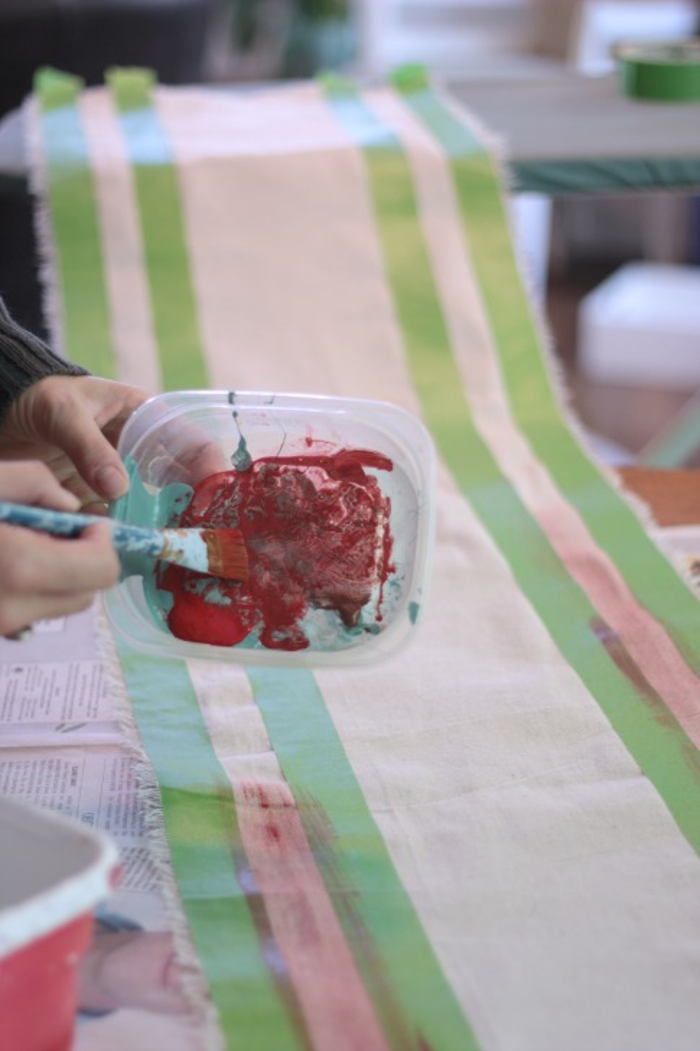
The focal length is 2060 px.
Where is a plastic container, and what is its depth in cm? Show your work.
Position in the image: (300, 464)
Endpoints: (130, 490), (430, 550)
Size in pixels = √((430 − 130)² + (550 − 490)²) = 306 px
Actual size ≈ 14.5 cm
Depth = focal length × actual size / size in pixels = 2060 × 14.5 / 306 = 97.6 cm
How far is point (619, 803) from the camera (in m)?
0.922
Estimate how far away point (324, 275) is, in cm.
136.1
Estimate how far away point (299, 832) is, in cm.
90.7
